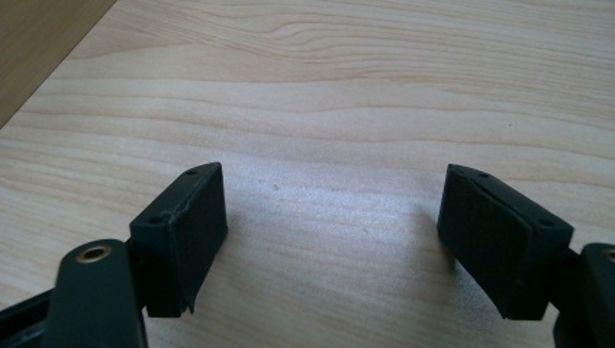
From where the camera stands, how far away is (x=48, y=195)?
0.109 m

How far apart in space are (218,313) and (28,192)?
0.082 meters

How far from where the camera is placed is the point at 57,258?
3.91 inches

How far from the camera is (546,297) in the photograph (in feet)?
0.208

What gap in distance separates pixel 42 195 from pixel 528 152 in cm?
17.8

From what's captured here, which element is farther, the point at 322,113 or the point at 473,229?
the point at 322,113

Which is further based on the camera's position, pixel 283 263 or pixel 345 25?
pixel 345 25

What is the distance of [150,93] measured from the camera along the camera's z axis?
13.2 cm

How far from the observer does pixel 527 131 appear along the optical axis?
0.124m

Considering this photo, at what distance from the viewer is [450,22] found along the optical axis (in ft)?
0.506

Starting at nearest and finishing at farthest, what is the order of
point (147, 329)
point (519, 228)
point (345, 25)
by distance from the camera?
point (519, 228) → point (147, 329) → point (345, 25)

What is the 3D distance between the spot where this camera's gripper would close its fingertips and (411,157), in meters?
0.033

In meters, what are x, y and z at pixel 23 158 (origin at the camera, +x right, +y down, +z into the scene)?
(-0.105, -0.006, 0.116)

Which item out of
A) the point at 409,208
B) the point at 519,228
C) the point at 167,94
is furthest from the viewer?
the point at 167,94

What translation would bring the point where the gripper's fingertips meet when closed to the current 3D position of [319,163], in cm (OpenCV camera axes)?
(-0.4, -1.0, 0.4)

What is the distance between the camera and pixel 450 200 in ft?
0.287

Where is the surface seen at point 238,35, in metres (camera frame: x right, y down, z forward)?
(-0.032, -0.065, 0.148)

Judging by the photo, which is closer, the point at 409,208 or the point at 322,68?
the point at 409,208

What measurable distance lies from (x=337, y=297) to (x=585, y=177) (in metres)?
0.102

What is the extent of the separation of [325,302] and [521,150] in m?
0.094

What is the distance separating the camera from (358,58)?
0.142m

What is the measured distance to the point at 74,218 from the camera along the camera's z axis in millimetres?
106

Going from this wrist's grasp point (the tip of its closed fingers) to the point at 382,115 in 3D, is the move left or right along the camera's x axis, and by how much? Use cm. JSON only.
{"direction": "right", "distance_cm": 2.1}

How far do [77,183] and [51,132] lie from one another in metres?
0.028

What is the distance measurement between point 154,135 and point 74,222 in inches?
1.58

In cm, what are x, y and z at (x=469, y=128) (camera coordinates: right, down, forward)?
(6.4, -1.8, 12.5)

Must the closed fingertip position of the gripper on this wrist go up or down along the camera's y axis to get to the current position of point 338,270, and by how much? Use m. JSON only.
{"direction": "down", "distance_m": 0.024}
